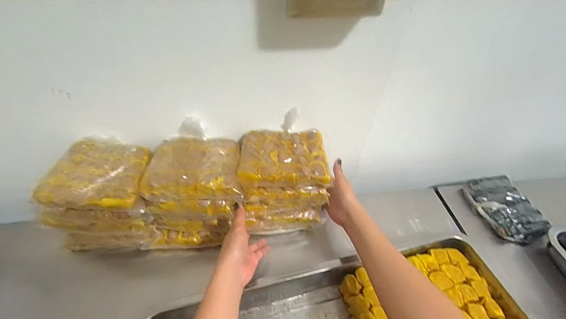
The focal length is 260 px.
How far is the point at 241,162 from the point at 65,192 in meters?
0.26

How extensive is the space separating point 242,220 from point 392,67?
34.7 centimetres

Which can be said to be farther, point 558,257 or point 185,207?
point 558,257

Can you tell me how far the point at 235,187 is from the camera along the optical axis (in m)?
0.41

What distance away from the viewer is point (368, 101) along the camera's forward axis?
47.0cm

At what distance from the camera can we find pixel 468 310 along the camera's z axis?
0.41 metres

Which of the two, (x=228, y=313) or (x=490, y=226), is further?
(x=490, y=226)

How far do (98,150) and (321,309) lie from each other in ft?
1.52

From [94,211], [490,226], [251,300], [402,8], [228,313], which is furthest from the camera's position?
[490,226]

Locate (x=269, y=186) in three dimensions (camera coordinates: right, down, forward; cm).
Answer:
(-2.3, 4.6, 44.0)

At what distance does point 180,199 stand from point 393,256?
32.7cm

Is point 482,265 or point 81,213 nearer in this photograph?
point 81,213

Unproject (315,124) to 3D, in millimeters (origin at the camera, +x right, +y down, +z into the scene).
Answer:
(61, -67, 499)

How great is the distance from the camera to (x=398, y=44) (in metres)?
0.40

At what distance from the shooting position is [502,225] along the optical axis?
1.767 ft

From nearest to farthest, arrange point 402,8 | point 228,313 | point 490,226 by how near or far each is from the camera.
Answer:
point 228,313
point 402,8
point 490,226

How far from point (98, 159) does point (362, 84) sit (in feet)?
1.51

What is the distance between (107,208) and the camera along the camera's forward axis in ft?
1.31

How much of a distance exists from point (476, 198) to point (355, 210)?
0.34m

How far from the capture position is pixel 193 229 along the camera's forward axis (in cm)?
49.6

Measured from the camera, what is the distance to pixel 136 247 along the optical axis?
490mm

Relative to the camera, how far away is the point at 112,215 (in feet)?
1.34

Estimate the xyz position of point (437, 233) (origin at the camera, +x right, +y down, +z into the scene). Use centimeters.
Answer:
(32.7, 15.5, 55.1)
